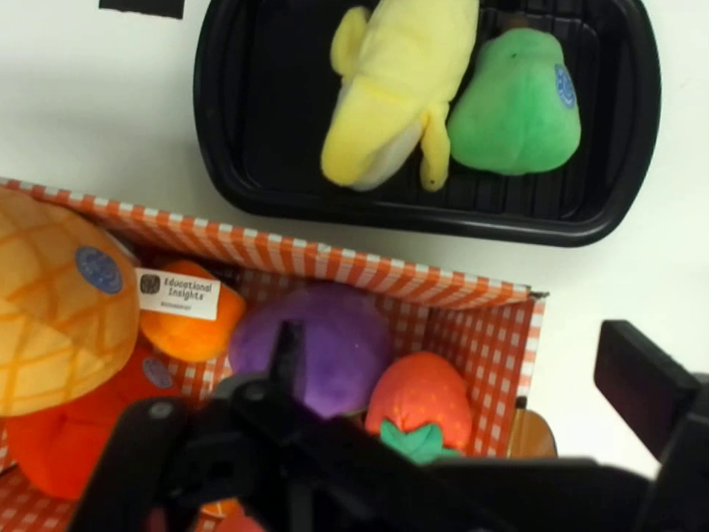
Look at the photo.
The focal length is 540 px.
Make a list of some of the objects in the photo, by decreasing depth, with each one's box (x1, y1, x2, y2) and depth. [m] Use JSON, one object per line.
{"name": "black tray", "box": [194, 0, 660, 246], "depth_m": 0.323}
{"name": "small orange plush fruit", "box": [140, 260, 246, 362], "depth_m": 0.272}
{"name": "green plush pear", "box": [448, 28, 581, 175], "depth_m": 0.267}
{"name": "yellow plush banana", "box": [321, 0, 479, 191], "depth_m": 0.264}
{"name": "purple plush toy", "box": [228, 284, 393, 417], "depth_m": 0.262}
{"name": "red plush toy", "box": [5, 344, 180, 500], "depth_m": 0.243}
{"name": "red plush strawberry", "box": [366, 352, 472, 464], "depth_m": 0.238}

